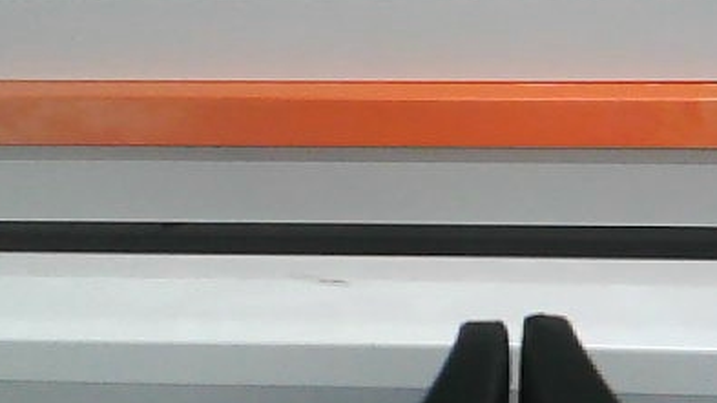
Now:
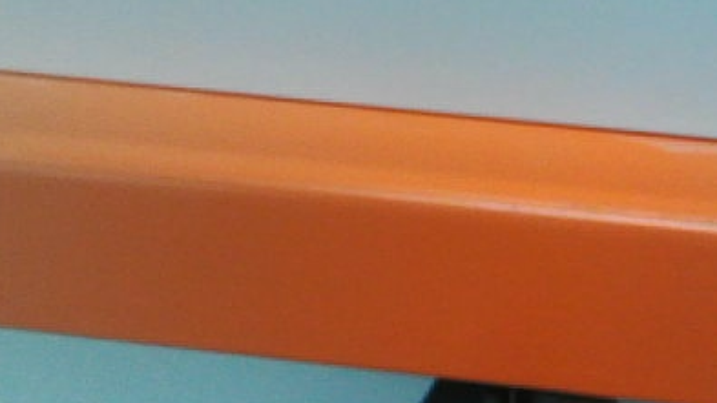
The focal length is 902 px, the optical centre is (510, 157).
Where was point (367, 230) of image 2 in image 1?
[396, 111]
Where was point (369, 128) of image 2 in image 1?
[390, 86]
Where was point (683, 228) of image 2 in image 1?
[493, 99]
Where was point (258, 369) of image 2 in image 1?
[345, 200]
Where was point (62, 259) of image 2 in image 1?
[288, 137]
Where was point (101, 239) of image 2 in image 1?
[302, 128]
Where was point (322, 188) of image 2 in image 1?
[378, 102]
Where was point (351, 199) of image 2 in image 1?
[389, 103]
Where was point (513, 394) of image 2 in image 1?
on the gripper
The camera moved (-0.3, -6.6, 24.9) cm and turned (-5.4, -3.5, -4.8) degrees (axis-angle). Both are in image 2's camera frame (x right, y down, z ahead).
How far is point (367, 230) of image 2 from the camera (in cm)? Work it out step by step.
Match in image 1: (396, 111)
Lens distortion: small
With the camera's turn undone = (396, 111) rotated by (5.4, 3.5, 4.8) degrees = (459, 19)
Shift in y = 19 − 230 = -211 px
Pixels from centre = 19 − 157 = -138 px
Depth = (focal length × move down − pixels from centre × move ahead) ÷ shift = (902 × (-6.6) − (-138) × 24.9) ÷ (-211) = (-5953.2 − (-3436.2)) ÷ (-211) = -2517 ÷ (-211) = 11.9 cm
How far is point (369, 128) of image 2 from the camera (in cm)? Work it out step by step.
Match in image 1: (390, 86)
Lens distortion: small
With the camera's turn undone = (390, 86) rotated by (5.4, 3.5, 4.8) degrees = (454, -7)
Shift in y = -7 − 128 = -135 px
Pixels from centre = -7 − 157 = -164 px
Depth = (focal length × move down − pixels from centre × move ahead) ÷ shift = (902 × (-6.6) − (-164) × 24.9) ÷ (-135) = (-5953.2 − (-4083.6)) ÷ (-135) = -1869.6 ÷ (-135) = 13.8 cm
